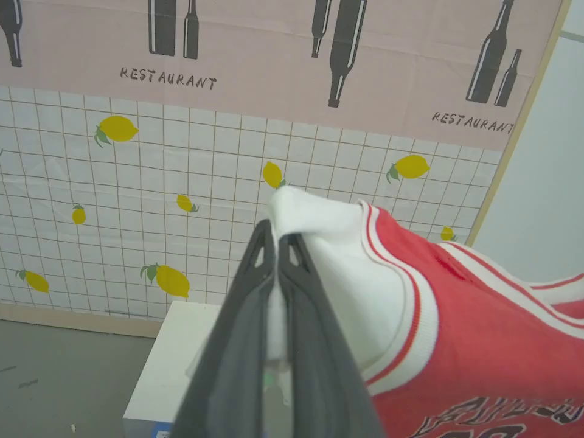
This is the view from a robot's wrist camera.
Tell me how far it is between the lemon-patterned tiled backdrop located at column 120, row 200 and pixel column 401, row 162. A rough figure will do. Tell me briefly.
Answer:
0.59m or so.
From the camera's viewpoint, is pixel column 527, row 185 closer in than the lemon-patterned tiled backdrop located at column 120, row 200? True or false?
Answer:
false
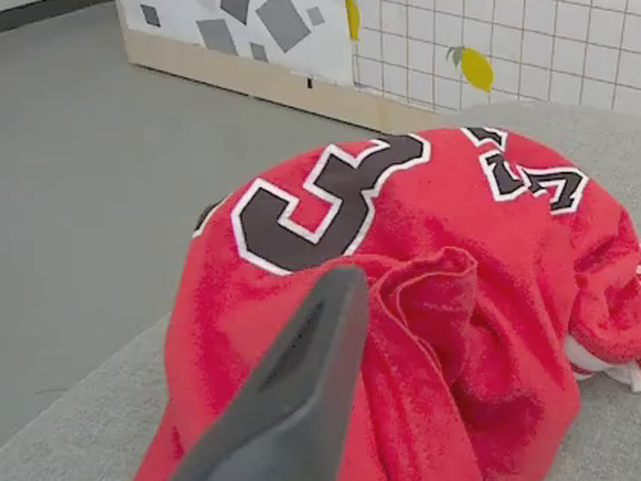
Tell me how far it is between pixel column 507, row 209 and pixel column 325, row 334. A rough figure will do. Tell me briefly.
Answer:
0.18m or so.
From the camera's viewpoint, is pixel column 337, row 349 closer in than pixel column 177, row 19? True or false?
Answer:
true
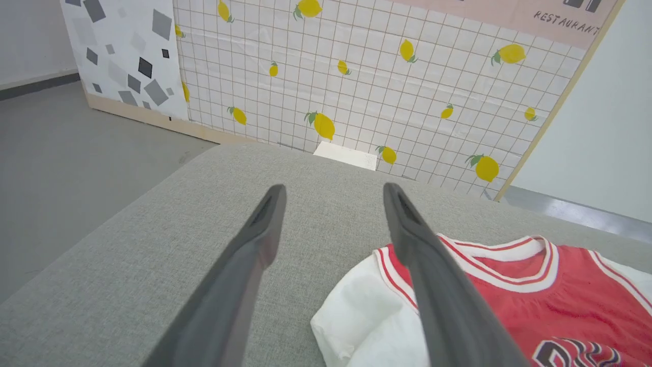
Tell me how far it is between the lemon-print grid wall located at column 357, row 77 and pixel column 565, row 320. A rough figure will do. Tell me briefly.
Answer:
0.74m or so.
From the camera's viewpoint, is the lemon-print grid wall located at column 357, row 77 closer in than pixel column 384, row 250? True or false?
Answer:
false
